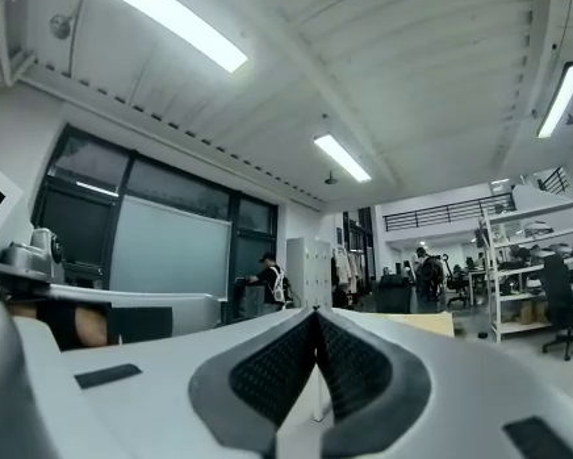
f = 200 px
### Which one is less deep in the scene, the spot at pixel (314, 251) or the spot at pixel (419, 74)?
The nearer one is the spot at pixel (419, 74).

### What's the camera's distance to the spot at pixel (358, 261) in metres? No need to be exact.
That's 4.9 meters.

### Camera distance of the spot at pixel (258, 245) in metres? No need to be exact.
Roughly 3.6 meters from the viewpoint.

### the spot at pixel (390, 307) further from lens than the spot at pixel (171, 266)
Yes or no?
No.

